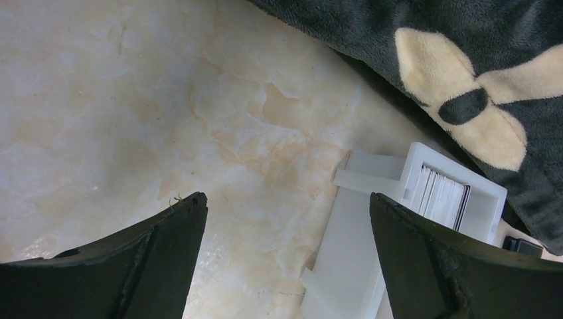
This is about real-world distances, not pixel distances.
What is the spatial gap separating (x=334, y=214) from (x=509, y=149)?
146 mm

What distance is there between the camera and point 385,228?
4.87 inches

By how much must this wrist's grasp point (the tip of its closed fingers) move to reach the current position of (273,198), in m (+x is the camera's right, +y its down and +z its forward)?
(-0.010, 0.012, 0.081)

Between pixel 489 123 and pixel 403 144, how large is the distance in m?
0.090

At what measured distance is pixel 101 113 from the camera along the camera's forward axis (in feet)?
0.563

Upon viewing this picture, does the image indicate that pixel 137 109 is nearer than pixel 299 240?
Yes

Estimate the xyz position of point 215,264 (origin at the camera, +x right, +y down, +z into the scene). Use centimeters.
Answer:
(-5.3, 7.9, 21.4)

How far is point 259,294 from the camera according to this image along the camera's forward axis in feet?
0.765

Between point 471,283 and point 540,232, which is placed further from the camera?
point 540,232

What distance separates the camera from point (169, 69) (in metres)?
0.186

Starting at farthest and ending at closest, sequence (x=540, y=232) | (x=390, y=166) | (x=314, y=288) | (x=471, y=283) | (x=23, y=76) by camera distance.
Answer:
(x=540, y=232)
(x=314, y=288)
(x=390, y=166)
(x=23, y=76)
(x=471, y=283)

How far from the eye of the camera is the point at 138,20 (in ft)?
0.576

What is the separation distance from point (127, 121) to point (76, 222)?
0.068 meters

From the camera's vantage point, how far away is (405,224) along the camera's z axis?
103 millimetres

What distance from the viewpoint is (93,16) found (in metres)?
0.165

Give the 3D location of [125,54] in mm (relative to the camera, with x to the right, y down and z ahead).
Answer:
(-99, -65, 174)

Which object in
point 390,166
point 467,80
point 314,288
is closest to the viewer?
point 467,80

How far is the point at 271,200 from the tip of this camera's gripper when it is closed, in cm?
8.3

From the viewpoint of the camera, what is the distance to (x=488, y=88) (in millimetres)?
186

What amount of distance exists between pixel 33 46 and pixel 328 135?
0.203 metres

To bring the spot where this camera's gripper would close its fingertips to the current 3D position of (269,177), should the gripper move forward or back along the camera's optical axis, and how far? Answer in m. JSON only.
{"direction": "forward", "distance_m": 0.078}

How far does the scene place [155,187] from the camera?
19.0 cm

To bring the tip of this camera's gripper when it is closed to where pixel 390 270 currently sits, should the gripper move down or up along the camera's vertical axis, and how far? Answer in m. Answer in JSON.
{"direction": "down", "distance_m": 0.026}

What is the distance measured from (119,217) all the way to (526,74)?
0.859 ft

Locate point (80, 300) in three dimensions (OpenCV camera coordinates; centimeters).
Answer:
(-4.4, 3.0, 6.1)

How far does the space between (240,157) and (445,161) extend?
0.148 m

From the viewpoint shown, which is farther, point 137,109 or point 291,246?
point 291,246
